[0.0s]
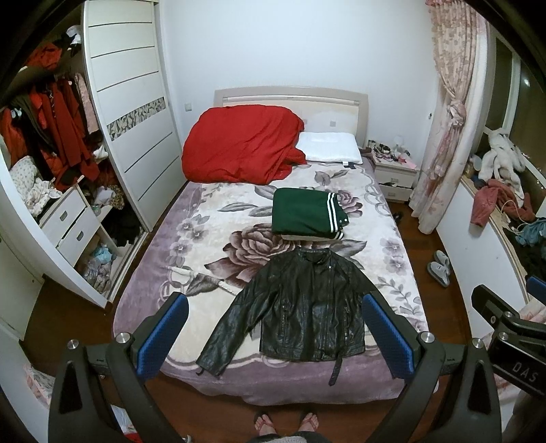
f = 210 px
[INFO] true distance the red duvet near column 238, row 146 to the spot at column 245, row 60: 3.2 ft
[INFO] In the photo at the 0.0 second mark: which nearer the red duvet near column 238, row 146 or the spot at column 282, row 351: The spot at column 282, row 351
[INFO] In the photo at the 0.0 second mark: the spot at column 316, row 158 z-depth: 6.3 ft
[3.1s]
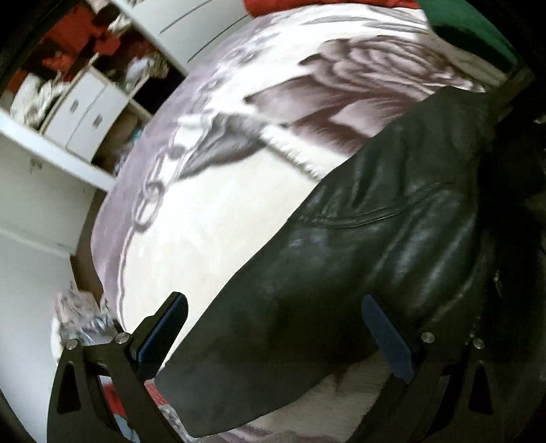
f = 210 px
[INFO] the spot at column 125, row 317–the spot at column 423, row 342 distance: 1.5 ft
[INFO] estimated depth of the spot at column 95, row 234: 1.5 ft
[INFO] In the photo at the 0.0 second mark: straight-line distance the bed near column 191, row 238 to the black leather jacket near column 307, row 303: 2.8 ft
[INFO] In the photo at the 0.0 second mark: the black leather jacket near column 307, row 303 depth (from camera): 3.3 ft
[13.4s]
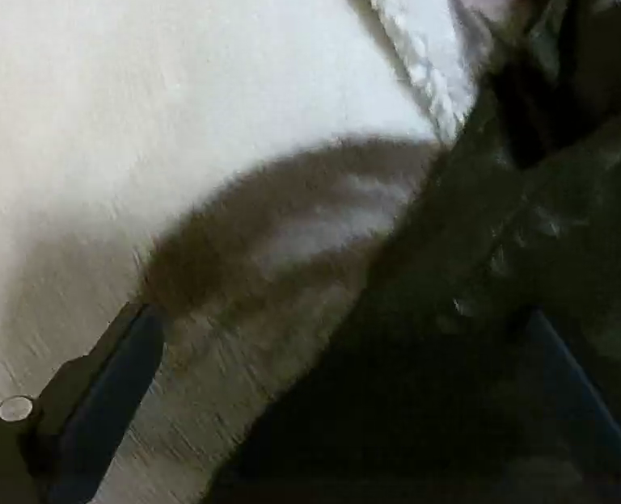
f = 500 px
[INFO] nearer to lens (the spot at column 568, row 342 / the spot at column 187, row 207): The spot at column 568, row 342
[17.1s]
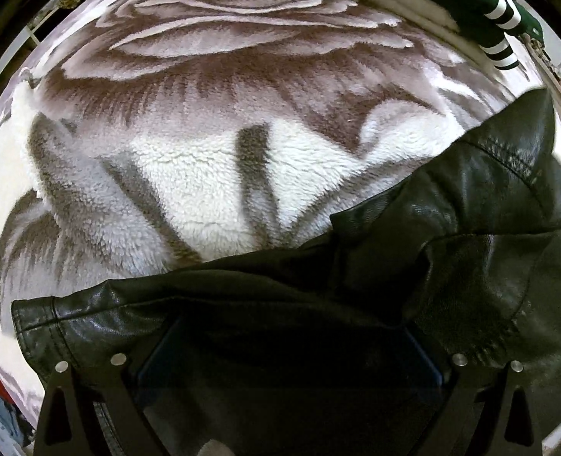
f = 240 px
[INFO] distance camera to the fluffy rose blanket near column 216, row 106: 0.4 ft
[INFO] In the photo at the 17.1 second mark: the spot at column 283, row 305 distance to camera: 0.3 ft
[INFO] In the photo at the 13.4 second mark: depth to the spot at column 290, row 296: 0.5 ft
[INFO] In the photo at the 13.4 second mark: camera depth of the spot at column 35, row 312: 0.5 ft
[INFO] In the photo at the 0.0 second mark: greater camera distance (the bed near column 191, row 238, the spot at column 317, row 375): The bed near column 191, row 238
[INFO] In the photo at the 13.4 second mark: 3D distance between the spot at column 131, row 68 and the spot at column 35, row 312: 0.3 ft
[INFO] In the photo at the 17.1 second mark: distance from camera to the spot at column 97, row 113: 0.4 ft
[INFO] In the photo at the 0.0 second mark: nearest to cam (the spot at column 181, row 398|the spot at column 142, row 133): The spot at column 181, row 398
